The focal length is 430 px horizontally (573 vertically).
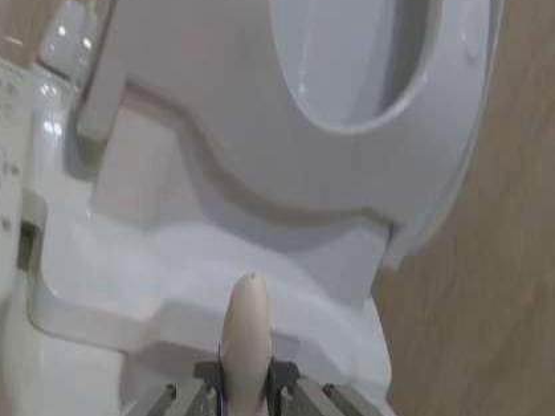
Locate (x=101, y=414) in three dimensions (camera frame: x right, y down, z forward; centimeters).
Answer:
(-10.9, 9.6, 25.0)

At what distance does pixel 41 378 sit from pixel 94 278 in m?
0.072

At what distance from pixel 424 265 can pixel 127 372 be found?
2.208 ft

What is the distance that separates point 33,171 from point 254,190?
18.7 cm

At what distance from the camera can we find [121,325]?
305 mm

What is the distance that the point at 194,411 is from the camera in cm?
14.4

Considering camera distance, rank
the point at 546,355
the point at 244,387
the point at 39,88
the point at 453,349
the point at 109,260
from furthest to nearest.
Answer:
the point at 453,349
the point at 546,355
the point at 39,88
the point at 109,260
the point at 244,387

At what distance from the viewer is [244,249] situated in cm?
42.5

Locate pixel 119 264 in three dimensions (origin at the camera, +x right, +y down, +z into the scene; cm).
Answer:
(-12.5, 3.3, 32.6)

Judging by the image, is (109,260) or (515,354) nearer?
(109,260)

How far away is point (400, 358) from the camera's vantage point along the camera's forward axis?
0.842 meters

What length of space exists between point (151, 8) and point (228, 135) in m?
0.098

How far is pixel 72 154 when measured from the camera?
0.332 metres

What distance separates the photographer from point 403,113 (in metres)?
0.439

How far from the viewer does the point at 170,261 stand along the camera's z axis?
0.362m

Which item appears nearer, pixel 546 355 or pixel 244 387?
pixel 244 387

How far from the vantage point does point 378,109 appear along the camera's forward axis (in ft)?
1.553
